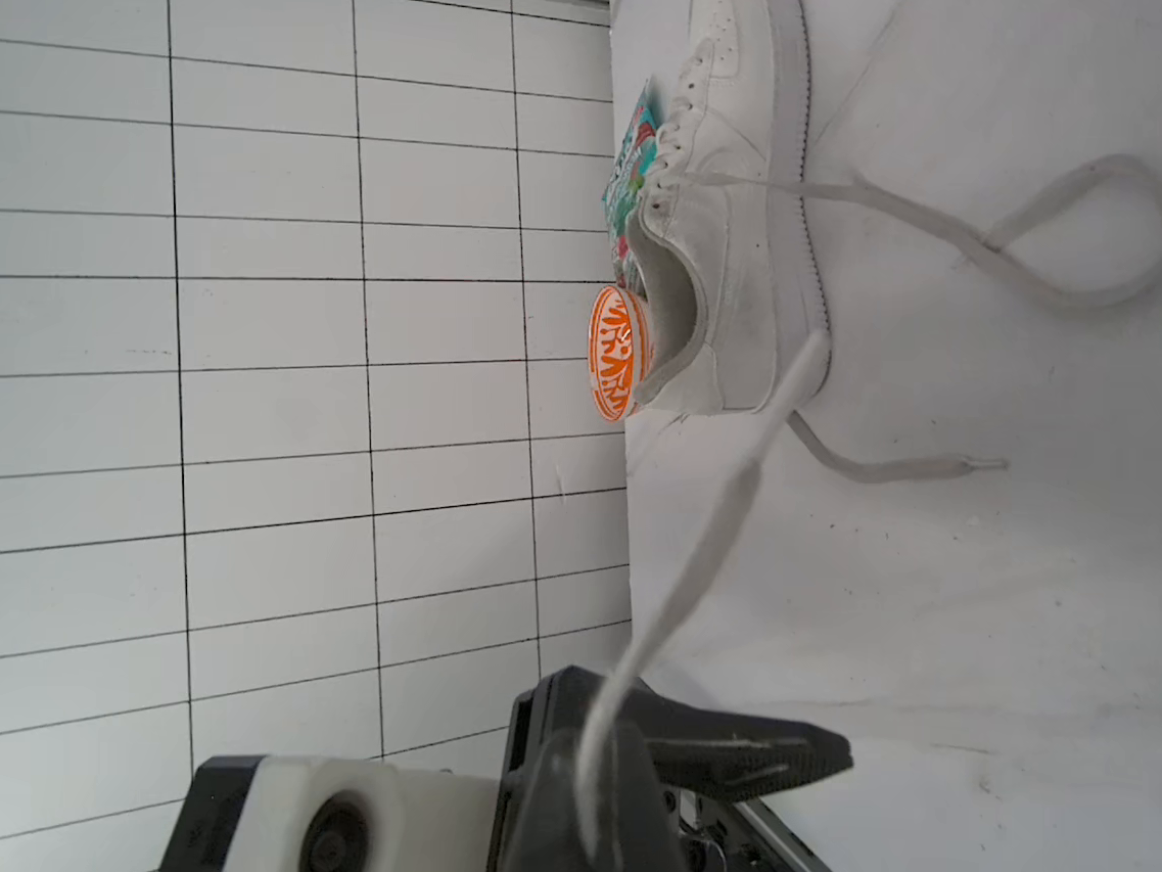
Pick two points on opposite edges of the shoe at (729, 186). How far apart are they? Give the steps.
Actual size ≈ 9.3 cm
Endpoints: (641, 191), (800, 183)
Size in pixels = √((800 - 641)² + (191 - 183)²) = 159 px
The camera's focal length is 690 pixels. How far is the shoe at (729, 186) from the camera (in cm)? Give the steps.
Depth = focal length × actual size / size in pixels = 690 × 9.3 / 159 = 40.4 cm
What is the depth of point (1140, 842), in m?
0.262
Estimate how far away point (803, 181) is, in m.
0.441
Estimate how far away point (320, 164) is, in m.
0.698
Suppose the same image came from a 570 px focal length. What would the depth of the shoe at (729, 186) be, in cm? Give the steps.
Depth = focal length × actual size / size in pixels = 570 × 9.3 / 159 = 33.3 cm
